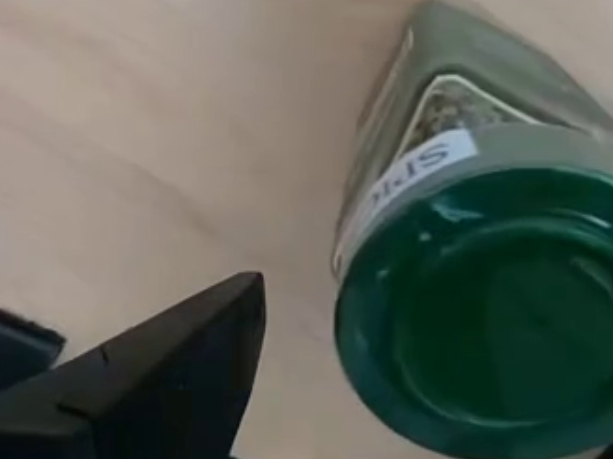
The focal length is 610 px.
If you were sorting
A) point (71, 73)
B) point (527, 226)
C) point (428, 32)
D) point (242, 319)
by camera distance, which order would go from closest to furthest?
point (527, 226)
point (242, 319)
point (428, 32)
point (71, 73)

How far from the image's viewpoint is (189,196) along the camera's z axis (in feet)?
0.62

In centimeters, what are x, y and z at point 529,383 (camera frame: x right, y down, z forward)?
(2.8, 1.9, 7.3)

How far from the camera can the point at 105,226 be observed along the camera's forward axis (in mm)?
201

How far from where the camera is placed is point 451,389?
0.245ft

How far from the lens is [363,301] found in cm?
7.2

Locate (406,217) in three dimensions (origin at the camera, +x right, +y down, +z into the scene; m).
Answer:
(0.011, -0.001, 0.068)

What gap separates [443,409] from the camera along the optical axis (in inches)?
3.00

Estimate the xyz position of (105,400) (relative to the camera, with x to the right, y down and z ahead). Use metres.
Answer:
(-0.020, 0.017, 0.067)

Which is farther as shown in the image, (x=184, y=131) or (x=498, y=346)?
(x=184, y=131)

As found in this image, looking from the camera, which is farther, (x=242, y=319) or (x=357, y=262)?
(x=242, y=319)

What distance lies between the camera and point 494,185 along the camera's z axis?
0.07m

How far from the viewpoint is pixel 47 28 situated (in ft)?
0.57

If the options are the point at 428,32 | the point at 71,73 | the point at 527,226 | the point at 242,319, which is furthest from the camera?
the point at 71,73

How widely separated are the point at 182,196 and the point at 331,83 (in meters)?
0.06

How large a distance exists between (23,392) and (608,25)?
0.15 metres

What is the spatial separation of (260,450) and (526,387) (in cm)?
18.1

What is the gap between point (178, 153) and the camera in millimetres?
184

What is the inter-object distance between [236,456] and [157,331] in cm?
17.2

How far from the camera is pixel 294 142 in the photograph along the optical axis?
0.579 feet

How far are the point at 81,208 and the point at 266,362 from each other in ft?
0.26

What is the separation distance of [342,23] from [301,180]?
0.05 metres

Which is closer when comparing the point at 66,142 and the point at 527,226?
the point at 527,226
